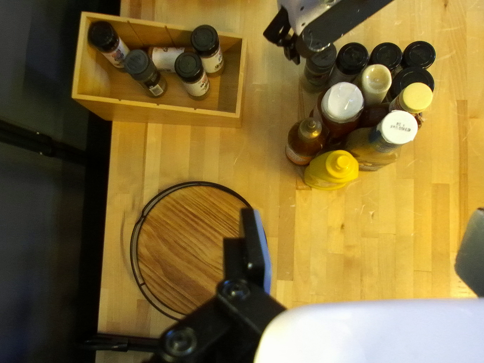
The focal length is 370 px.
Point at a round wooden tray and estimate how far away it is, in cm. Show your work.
Location: (190, 217)
Opposite edges: (156, 308), (206, 182)
Size in the image = sqrt((206 - 156)^2 + (308 - 182)^2) = 136 px
Actual size ≈ 24.1 cm
Distance = focal length * actual size / size in the image = 370 * 24.1 / 136 = 65.6 cm
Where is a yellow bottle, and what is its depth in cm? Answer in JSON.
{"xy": [332, 169], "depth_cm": 51.7}
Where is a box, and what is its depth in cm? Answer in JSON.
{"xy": [160, 110], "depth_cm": 61.8}
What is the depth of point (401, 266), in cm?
61.9
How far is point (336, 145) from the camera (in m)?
0.575
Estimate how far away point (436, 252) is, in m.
0.613
